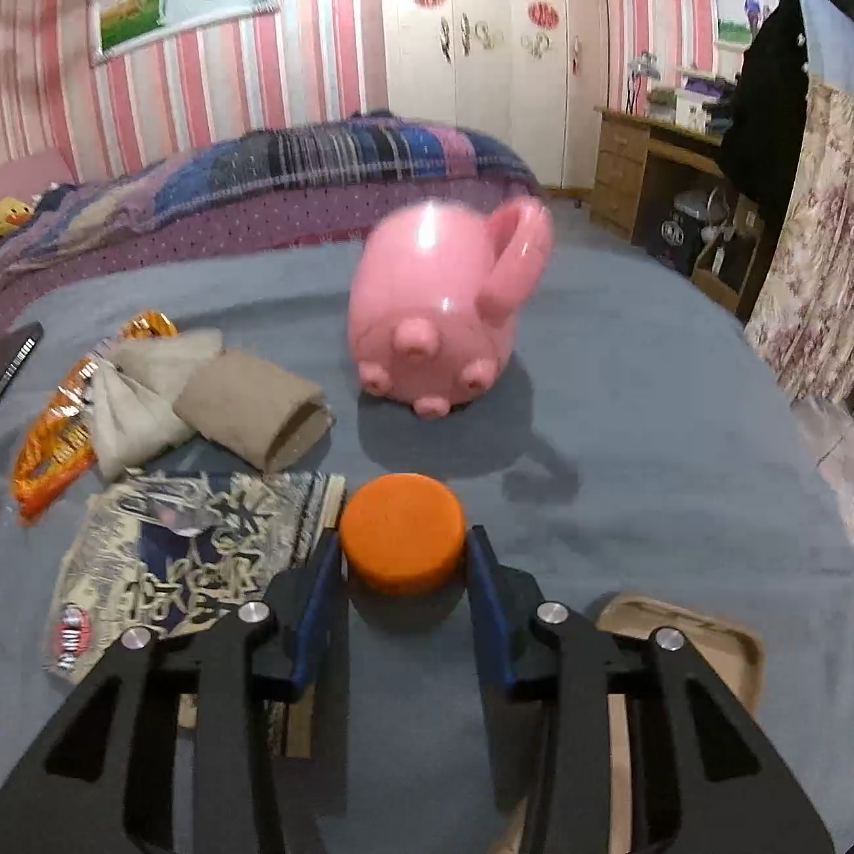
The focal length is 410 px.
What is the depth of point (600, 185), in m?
1.783
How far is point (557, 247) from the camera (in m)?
0.290
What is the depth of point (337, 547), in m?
0.113
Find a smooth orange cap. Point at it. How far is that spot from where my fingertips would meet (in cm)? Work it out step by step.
Where the fingertips would meet: at (404, 543), depth ≈ 12.9 cm
Smooth orange cap: at (401, 529), depth ≈ 12.0 cm
Ahead = object depth − fingertip depth = 12.0 − 12.9 = -0.9 cm
Right of the fingertips ≈ -0.1 cm
Down from the fingertips ≈ -0.7 cm
Distance = √(ahead² + right² + down²) = √((-0.9)² + (-0.1)² + (-0.7)²) = 1.1 cm
